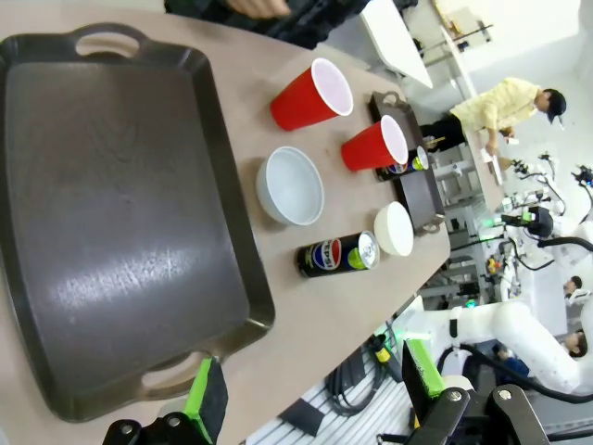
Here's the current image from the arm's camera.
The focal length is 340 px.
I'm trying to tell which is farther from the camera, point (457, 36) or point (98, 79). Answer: Point (457, 36)
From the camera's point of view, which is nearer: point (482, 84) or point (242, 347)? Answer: Point (242, 347)
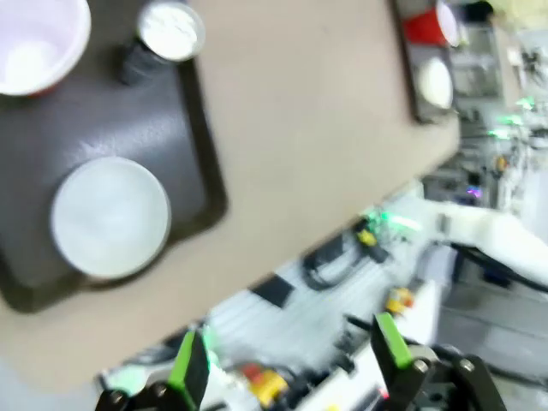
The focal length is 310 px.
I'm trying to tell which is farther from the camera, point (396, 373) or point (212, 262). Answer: Point (212, 262)
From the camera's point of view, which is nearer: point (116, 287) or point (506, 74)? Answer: Point (116, 287)
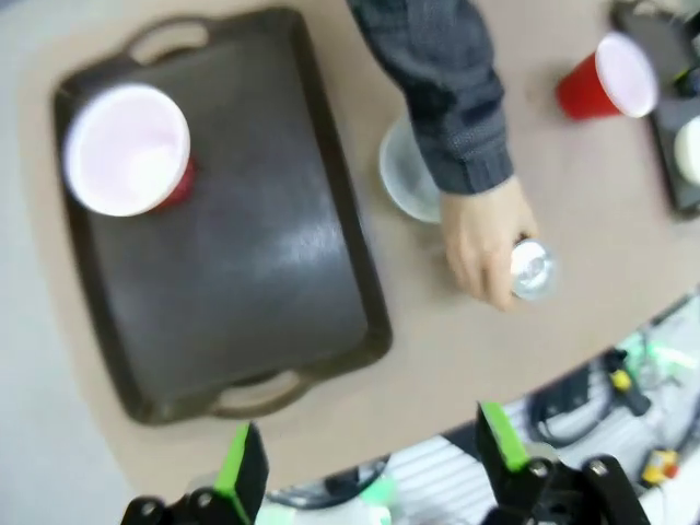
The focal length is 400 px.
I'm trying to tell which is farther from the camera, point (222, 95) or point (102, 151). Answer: Point (222, 95)
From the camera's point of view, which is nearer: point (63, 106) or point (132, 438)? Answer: Point (63, 106)
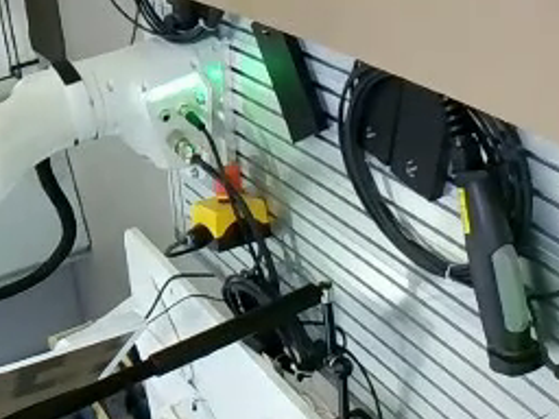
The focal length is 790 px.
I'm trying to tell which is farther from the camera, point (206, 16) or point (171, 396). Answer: Point (171, 396)
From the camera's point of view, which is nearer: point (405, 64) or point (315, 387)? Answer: Point (405, 64)
